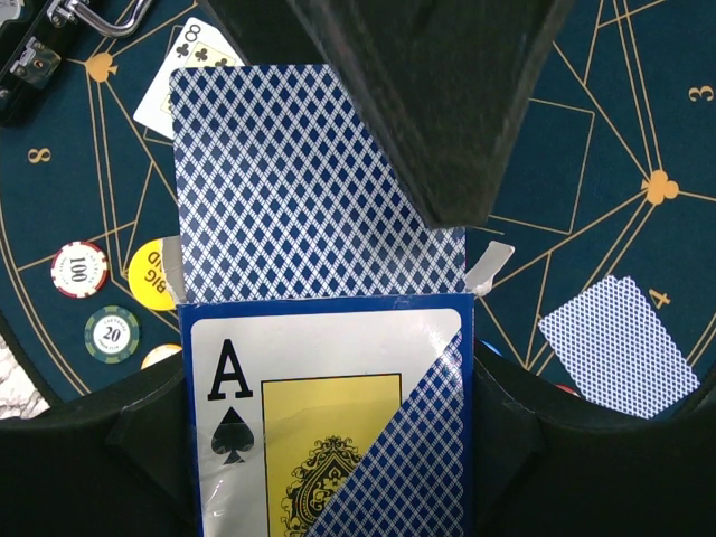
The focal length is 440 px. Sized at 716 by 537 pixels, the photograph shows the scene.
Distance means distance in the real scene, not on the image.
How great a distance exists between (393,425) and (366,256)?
0.126 ft

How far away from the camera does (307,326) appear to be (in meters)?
0.096

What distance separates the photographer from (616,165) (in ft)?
0.995

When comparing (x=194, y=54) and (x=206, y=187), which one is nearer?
(x=206, y=187)

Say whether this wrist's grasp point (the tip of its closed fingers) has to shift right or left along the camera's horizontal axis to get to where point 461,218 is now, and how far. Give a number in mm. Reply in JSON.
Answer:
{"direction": "right", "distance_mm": 24}

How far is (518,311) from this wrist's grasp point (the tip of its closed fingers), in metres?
0.188

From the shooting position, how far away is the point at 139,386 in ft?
0.289

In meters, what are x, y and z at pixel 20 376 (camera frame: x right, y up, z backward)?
(-0.245, -0.074, -0.311)

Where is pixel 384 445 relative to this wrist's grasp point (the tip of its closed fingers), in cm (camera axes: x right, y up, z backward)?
(1.2, -2.0, 5.1)

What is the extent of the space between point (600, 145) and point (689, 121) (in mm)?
65

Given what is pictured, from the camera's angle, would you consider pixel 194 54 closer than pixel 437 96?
No

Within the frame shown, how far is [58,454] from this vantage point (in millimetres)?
54

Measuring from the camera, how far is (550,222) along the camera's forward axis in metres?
0.302

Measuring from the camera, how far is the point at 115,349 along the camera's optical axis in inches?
12.01

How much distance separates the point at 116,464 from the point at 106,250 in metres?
0.289

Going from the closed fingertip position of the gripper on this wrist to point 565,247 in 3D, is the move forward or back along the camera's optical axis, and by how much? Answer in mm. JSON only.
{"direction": "forward", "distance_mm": 152}

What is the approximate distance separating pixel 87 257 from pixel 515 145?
314mm

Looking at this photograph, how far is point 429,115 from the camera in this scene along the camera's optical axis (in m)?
0.067

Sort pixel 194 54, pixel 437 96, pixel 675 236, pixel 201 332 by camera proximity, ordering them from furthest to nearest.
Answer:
pixel 194 54 → pixel 675 236 → pixel 201 332 → pixel 437 96

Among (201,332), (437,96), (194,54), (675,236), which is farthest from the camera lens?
(194,54)

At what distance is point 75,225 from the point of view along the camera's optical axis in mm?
314

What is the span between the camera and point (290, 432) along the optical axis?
0.317ft

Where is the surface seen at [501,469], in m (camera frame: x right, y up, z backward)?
(0.027, -0.037, -0.083)

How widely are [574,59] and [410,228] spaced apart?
289 millimetres

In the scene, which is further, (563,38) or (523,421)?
(563,38)

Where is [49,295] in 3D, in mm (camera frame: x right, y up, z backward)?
(-224, -16, -311)

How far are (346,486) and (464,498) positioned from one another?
2.8 centimetres
